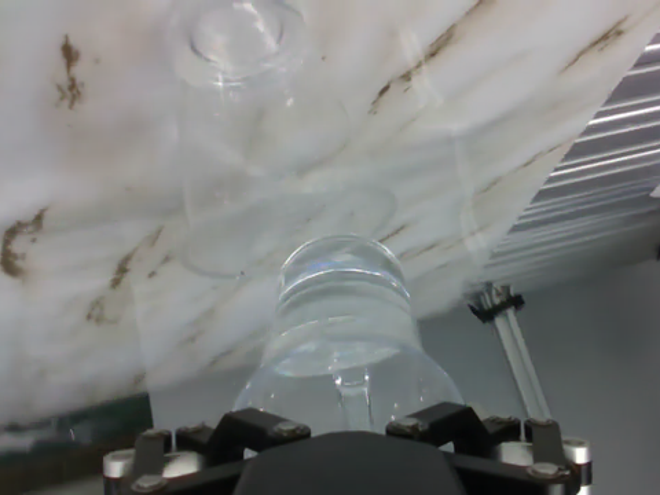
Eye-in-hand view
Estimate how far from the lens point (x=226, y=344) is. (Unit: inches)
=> 29.2 inches, roughly.
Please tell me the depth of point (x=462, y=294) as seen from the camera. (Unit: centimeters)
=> The camera is 82.0 centimeters from point (x=462, y=294).
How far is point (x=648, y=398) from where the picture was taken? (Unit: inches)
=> That's 35.9 inches.
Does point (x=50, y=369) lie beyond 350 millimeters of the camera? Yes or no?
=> Yes.
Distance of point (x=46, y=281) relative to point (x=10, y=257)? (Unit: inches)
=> Roughly 2.0 inches in a straight line.
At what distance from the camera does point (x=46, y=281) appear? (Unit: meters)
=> Approximately 0.431 meters.
